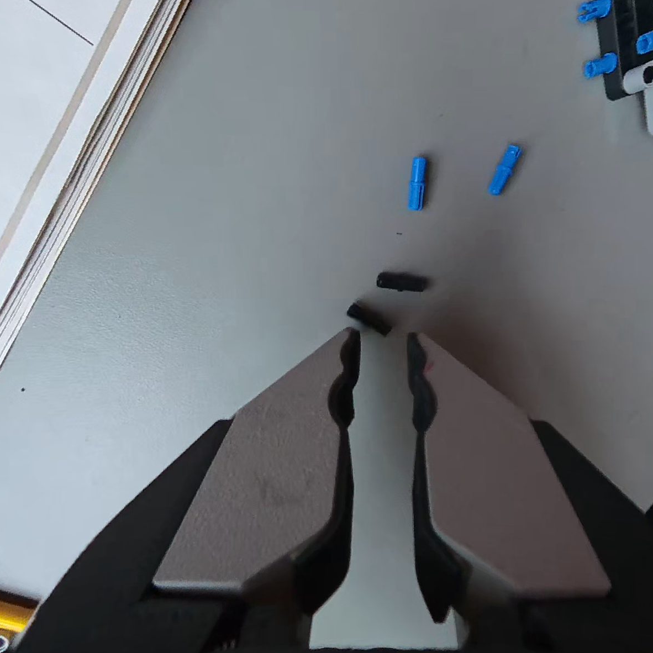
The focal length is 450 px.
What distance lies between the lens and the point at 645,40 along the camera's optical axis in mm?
127

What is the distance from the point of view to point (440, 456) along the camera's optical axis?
0.267 feet

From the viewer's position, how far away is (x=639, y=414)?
181 millimetres

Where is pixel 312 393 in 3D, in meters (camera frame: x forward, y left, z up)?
(0.103, 0.002, -0.017)

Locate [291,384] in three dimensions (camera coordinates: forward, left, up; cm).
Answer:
(10.7, 0.7, -1.5)

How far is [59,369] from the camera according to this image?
0.149 metres

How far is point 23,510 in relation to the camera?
0.503 feet

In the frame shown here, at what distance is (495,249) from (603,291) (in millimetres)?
52

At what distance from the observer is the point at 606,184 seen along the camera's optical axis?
0.162 meters

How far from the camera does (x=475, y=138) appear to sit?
153 mm

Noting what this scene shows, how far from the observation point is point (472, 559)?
6.1cm

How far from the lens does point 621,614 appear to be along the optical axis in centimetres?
5.1

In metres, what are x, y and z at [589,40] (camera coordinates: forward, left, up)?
(0.153, -0.091, 0.096)
